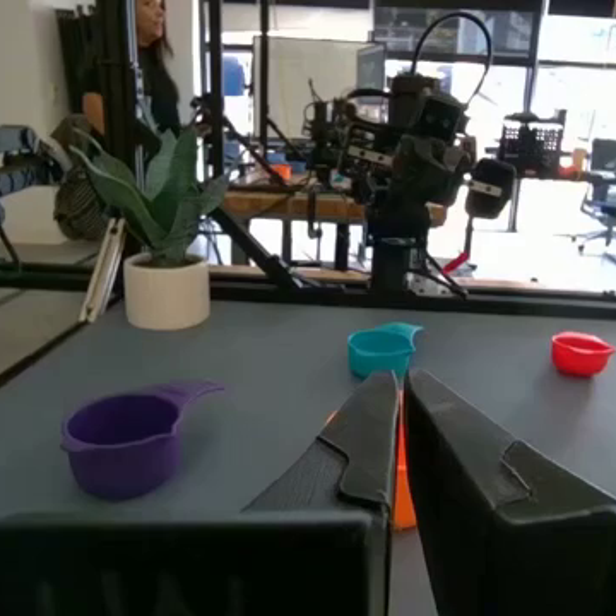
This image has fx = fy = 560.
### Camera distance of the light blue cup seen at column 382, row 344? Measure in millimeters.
579 millimeters

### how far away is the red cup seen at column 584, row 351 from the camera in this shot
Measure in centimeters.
56.6 centimeters

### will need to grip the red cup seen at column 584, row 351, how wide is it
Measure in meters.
0.053 meters

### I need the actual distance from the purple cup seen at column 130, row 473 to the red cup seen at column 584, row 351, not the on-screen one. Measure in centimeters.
43.6 centimeters

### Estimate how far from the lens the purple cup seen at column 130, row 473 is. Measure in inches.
13.9 inches

